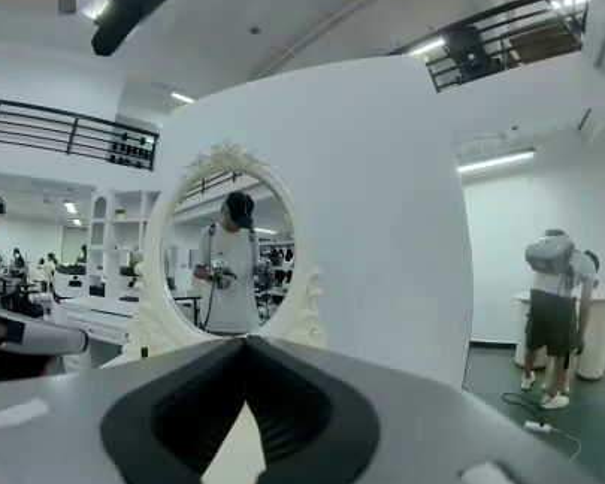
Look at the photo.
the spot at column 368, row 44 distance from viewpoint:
3984 mm
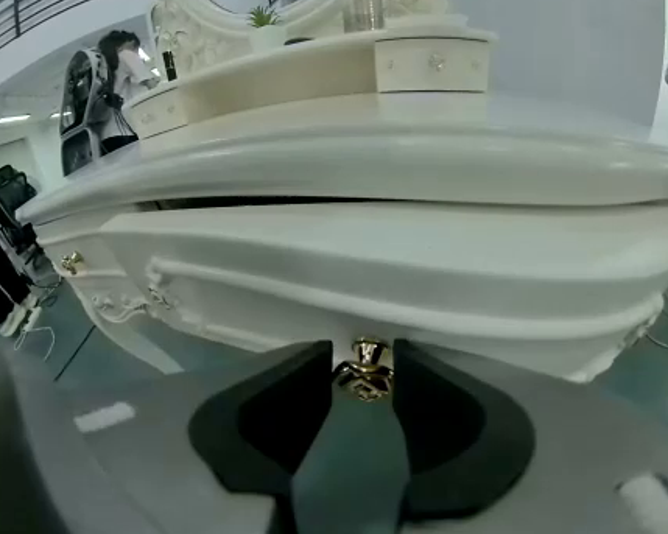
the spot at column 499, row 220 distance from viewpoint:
88 mm
